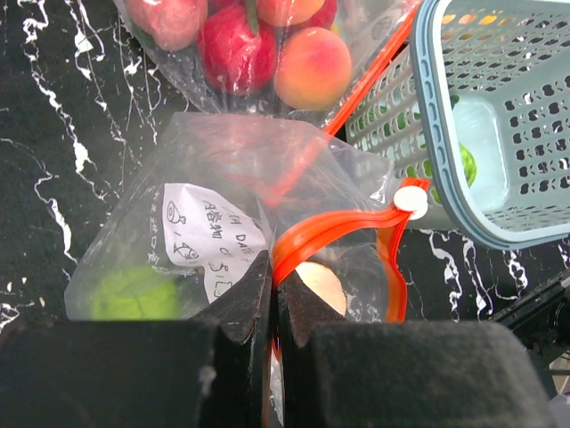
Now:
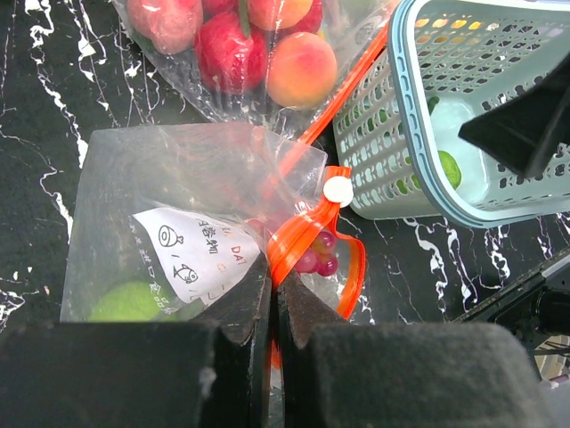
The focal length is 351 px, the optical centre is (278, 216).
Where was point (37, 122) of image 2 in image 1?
[31, 124]
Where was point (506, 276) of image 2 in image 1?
[523, 287]
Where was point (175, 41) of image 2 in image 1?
[177, 37]
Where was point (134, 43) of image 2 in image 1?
[134, 38]
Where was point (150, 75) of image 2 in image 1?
[151, 72]
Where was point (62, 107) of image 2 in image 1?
[58, 107]
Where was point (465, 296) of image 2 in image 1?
[480, 307]
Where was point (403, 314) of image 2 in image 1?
hidden
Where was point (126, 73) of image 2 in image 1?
[126, 70]
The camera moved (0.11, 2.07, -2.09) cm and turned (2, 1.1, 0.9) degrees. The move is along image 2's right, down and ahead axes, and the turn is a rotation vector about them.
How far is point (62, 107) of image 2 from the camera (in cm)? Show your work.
In image 1: (58, 107)
Lens distortion: small
Without the rotation = (58, 107) rotated by (-2, -1.1, -0.9) degrees = (49, 123)
Disparity in y = 123 - 107 = 16 px
Pixels from centre = 123 - 216 = -93 px
Depth = (focal length * move down - pixels from centre * move ahead) / disparity = (351 * 2.07 - (-93) * (-2.09)) / 16 = (726.57 - 194.37) / 16 = 532.2 / 16 = 33.3 cm
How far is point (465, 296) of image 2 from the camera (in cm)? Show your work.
In image 1: (480, 307)
Lens distortion: small
Without the rotation = (480, 307) rotated by (-2, -1.1, -0.9) degrees = (474, 316)
Disparity in y = 316 - 296 = 20 px
Pixels from centre = 316 - 216 = 100 px
Depth = (focal length * move down - pixels from centre * move ahead) / disparity = (351 * 2.07 - 100 * (-2.09)) / 20 = (726.57 - (-209)) / 20 = 935.57 / 20 = 46.8 cm
